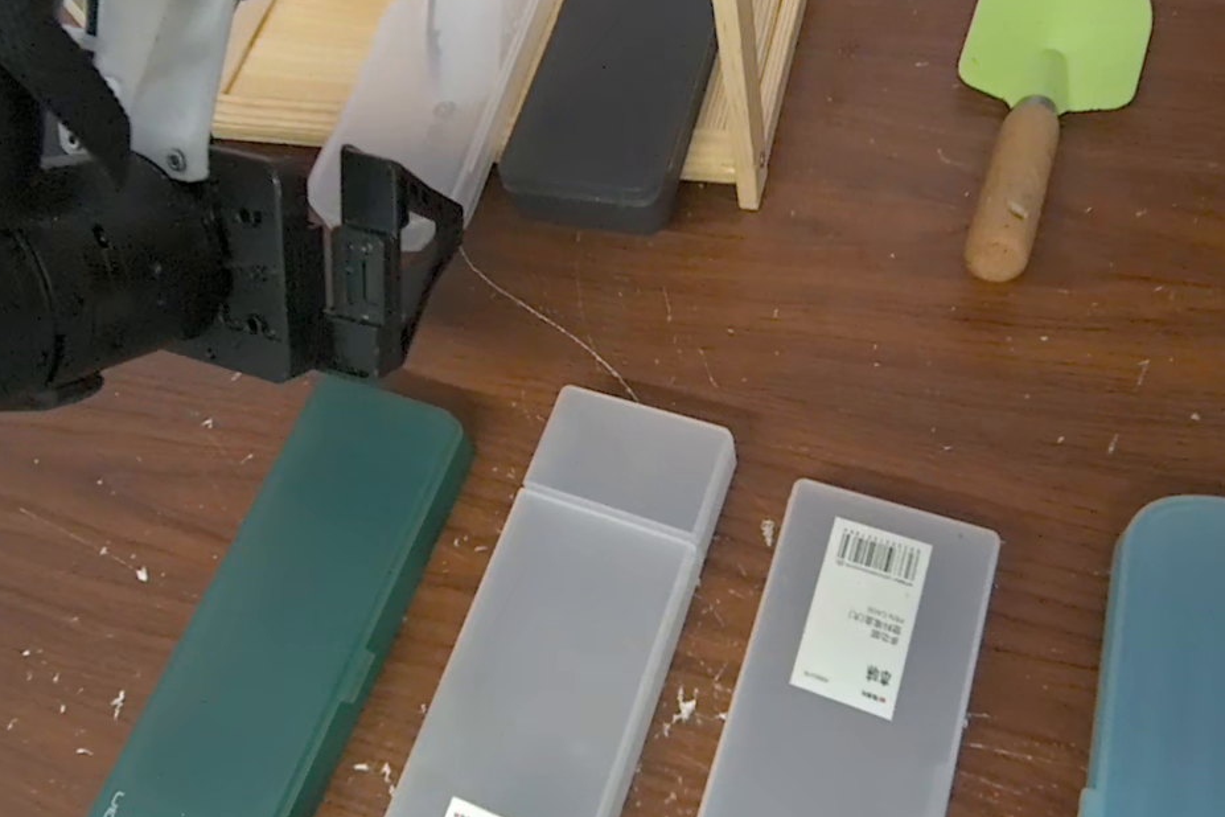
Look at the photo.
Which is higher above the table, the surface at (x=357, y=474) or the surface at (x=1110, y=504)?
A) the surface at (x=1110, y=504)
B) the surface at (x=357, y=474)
B) the surface at (x=357, y=474)
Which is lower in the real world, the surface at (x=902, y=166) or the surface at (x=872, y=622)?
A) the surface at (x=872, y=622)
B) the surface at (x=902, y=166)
B) the surface at (x=902, y=166)
